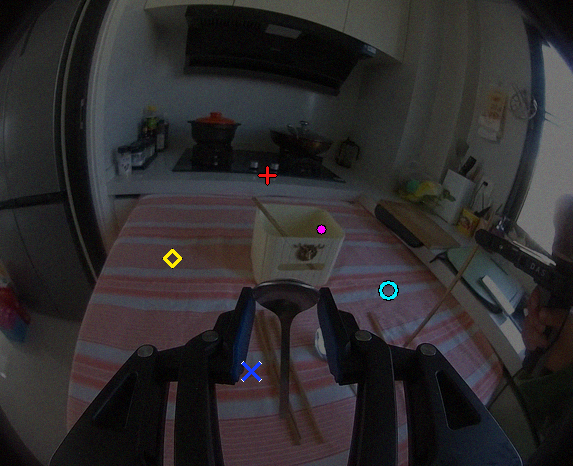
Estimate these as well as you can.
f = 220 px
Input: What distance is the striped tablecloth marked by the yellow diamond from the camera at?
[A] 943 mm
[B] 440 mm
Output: [B] 440 mm
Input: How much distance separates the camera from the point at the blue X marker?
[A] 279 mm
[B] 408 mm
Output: [A] 279 mm
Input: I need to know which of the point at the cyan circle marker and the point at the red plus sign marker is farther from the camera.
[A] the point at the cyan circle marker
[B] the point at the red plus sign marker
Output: [B] the point at the red plus sign marker
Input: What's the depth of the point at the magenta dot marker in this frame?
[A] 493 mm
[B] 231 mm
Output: [A] 493 mm
